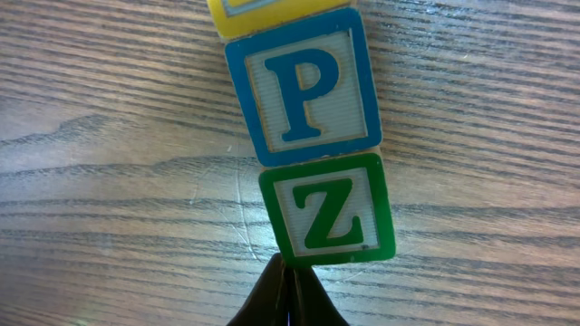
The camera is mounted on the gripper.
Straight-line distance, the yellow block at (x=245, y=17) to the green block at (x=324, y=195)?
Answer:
4.4 cm
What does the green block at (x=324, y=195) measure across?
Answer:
3.0 cm
